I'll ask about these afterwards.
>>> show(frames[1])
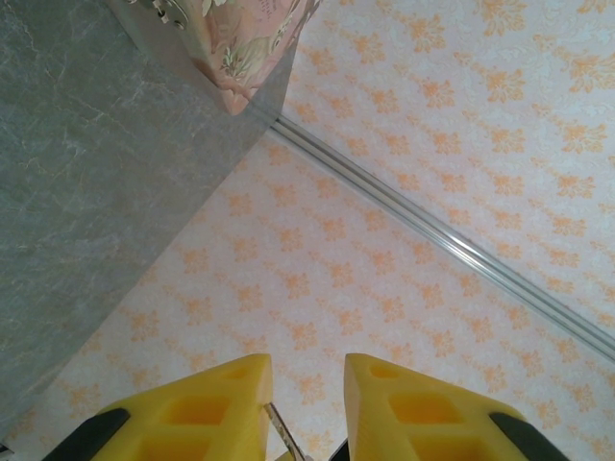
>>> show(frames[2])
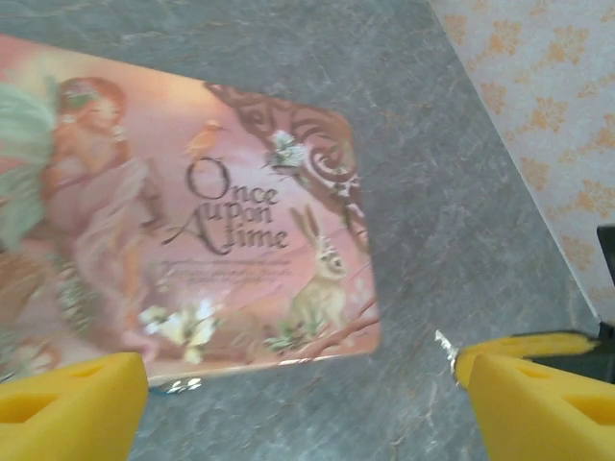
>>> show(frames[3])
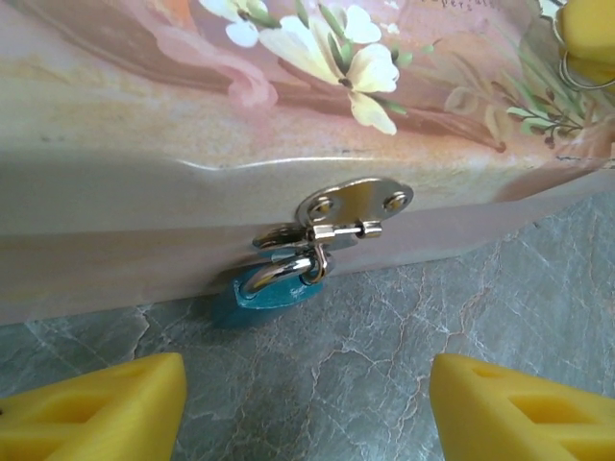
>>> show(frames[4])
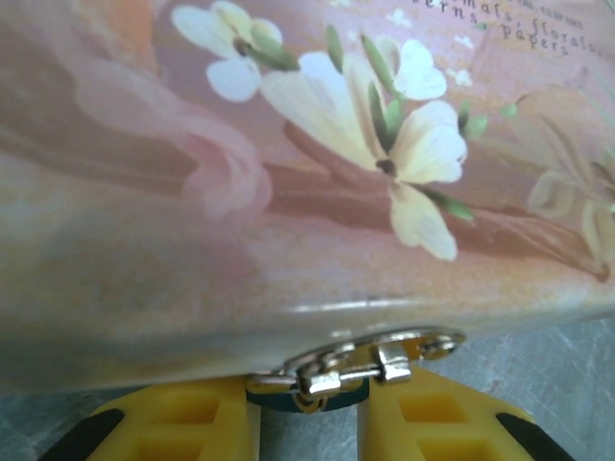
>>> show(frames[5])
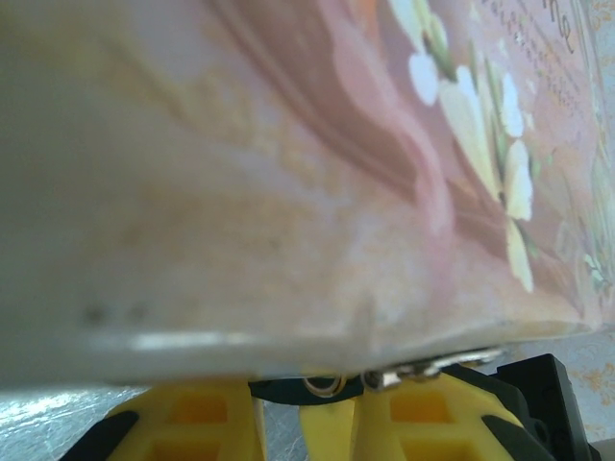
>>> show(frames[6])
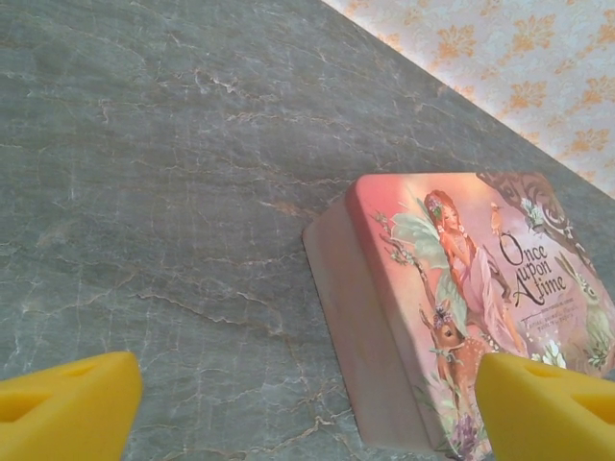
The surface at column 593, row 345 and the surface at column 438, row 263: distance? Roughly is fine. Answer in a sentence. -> The segment joining the surface at column 593, row 345 and the surface at column 438, row 263 has a length of 162 mm.
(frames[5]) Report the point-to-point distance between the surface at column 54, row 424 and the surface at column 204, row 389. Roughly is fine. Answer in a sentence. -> The actual distance between the surface at column 54, row 424 and the surface at column 204, row 389 is close to 94 mm.
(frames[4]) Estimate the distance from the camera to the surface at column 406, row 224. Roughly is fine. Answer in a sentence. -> The distance between the lens and the surface at column 406, row 224 is 60 mm.
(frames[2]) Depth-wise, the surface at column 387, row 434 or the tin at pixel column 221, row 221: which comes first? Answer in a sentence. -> When the surface at column 387, row 434 and the tin at pixel column 221, row 221 are compared by distance to the camera, the closer is the tin at pixel column 221, row 221.
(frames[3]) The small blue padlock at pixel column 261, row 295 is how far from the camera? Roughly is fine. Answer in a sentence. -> The small blue padlock at pixel column 261, row 295 appears at a camera distance of 96 mm.
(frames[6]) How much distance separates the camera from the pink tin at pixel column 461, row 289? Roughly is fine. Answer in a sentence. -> From the lens, the pink tin at pixel column 461, row 289 is about 249 mm away.
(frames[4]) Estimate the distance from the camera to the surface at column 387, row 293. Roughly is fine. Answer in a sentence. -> The estimated depth of the surface at column 387, row 293 from the camera is 55 mm.
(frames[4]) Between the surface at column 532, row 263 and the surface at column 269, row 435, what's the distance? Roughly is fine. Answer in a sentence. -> A straight line from the surface at column 532, row 263 to the surface at column 269, row 435 would be 83 mm long.
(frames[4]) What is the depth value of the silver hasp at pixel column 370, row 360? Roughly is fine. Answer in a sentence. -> The silver hasp at pixel column 370, row 360 is at a depth of 63 mm.
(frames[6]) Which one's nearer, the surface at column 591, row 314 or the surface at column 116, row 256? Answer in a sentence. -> Between the surface at column 591, row 314 and the surface at column 116, row 256, the one closer to the camera is the surface at column 116, row 256.
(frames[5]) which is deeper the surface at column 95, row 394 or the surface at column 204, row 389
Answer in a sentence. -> When the surface at column 95, row 394 and the surface at column 204, row 389 are compared by camera distance, the farther is the surface at column 95, row 394.
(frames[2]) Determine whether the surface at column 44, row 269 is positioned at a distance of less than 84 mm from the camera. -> nope
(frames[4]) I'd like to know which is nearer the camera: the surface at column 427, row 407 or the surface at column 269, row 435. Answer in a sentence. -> Comparing the surface at column 427, row 407 and the surface at column 269, row 435, the smaller distance from the camera belongs to the surface at column 427, row 407.
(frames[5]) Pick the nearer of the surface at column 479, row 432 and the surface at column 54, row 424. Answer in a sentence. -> Weighing the surface at column 479, row 432 against the surface at column 54, row 424 for camera distance, the nearer is the surface at column 479, row 432.
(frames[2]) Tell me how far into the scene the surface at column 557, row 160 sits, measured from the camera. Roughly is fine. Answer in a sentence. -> The estimated depth of the surface at column 557, row 160 from the camera is 577 mm.
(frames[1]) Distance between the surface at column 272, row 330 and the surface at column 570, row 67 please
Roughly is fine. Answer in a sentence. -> A straight line from the surface at column 272, row 330 to the surface at column 570, row 67 would be 585 mm long.
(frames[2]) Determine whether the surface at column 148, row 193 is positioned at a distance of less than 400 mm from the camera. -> yep
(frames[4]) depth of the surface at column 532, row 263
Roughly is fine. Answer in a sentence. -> The surface at column 532, row 263 appears at a camera distance of 66 mm.
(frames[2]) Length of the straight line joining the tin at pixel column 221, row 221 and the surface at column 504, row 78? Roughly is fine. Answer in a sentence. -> The estimated distance from the surface at column 504, row 78 to the tin at pixel column 221, row 221 is 595 mm.
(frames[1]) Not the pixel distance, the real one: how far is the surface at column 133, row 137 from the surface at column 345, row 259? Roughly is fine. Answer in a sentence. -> Going straight from the surface at column 133, row 137 to the surface at column 345, row 259 covers 511 mm.
